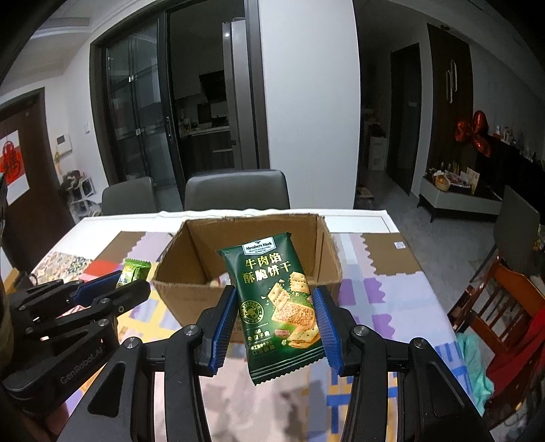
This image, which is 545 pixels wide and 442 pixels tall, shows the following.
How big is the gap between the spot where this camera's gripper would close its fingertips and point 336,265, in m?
0.135

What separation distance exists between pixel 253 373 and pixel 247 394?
0.214m

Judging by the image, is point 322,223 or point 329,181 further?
point 329,181

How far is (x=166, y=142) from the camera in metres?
1.422

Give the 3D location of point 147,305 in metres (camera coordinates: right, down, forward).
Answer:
(-0.275, 0.153, 0.371)

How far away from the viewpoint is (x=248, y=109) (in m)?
1.256

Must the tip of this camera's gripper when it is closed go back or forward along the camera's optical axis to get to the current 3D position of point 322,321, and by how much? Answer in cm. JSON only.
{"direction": "back", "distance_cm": 3.5}

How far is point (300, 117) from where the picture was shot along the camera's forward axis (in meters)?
1.154

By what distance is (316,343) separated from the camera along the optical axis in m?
0.104

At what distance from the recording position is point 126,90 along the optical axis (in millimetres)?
1117

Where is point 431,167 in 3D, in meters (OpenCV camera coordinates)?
(1.790, -0.766, 1.833)

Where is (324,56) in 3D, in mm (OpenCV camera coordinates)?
(294, -1066, 897)

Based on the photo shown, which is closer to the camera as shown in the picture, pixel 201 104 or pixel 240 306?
pixel 240 306

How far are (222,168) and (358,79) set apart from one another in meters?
2.779

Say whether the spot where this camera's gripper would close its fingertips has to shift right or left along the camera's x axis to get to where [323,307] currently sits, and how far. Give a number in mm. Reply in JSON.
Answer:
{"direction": "right", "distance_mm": 22}

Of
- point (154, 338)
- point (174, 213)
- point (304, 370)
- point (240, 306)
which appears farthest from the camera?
point (174, 213)

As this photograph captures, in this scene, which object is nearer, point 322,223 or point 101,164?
point 322,223

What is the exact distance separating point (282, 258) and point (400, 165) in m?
3.279

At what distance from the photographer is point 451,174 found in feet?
5.286

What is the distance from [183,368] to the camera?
53mm

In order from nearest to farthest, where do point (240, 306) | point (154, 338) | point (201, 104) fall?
point (240, 306), point (154, 338), point (201, 104)

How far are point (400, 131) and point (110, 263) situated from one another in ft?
11.455

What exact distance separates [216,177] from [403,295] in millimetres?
665

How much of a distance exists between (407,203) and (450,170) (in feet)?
2.376

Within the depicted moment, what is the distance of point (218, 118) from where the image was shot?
3204 millimetres

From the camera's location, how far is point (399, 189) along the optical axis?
258.8 cm

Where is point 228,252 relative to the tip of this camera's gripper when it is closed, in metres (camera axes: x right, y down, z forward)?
(-0.031, -0.025, 0.001)
